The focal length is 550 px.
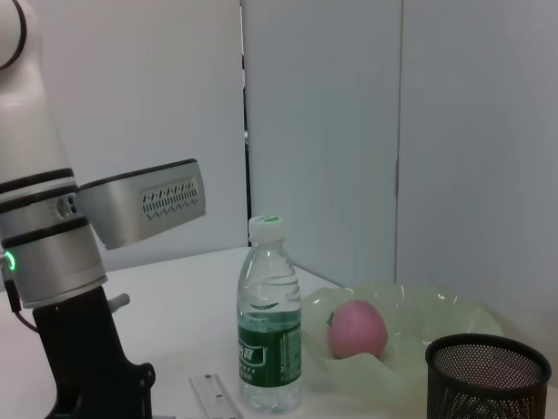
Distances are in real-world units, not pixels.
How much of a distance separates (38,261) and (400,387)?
31.4 centimetres

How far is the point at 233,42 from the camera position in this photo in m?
0.965

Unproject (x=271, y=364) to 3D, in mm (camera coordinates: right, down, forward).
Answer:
(-6, 139, 496)

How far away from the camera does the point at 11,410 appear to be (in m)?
0.532

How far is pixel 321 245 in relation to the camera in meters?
0.864

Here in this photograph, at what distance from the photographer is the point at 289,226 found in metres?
0.939

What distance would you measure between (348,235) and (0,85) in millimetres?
538

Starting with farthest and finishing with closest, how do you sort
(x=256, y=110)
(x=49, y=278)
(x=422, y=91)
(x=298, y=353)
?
(x=256, y=110), (x=422, y=91), (x=298, y=353), (x=49, y=278)

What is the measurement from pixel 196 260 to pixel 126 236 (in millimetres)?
629

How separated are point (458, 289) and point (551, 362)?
122 mm

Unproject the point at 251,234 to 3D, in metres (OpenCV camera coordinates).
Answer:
(-0.025, 0.023, 0.494)

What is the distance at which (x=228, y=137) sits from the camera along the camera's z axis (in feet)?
3.280

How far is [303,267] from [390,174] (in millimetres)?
285

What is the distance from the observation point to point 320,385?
0.561 m

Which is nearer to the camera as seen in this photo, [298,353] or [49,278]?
[49,278]

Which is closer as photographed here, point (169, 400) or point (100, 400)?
point (100, 400)

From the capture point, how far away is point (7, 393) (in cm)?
56.0

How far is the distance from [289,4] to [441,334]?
1.743ft

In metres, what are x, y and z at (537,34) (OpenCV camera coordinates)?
(0.238, -0.161, 0.507)

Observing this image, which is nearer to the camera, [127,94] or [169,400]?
[169,400]

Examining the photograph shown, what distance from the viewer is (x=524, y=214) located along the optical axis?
1.782 feet

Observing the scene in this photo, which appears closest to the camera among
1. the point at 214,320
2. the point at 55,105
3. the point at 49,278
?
the point at 49,278

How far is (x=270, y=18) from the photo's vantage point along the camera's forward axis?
0.891 m
